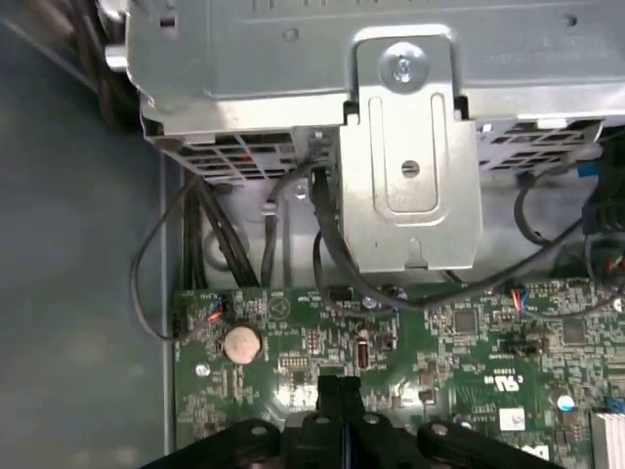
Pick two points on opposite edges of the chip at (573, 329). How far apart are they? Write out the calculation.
Real size ≈ 1.4 cm
Opposite edges: (573, 319), (573, 344)
Size in the image = 344 − 319 = 25 px
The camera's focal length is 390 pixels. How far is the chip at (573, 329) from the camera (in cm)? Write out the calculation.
Distance = focal length × real size / size in the image = 390 × 1.4 / 25 = 21.8 cm
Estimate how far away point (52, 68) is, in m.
0.128
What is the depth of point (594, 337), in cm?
20.8
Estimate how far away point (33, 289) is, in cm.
11.6
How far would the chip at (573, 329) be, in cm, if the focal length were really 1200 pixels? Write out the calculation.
Distance = focal length × real size / size in the image = 1200 × 1.4 / 25 = 67.2 cm
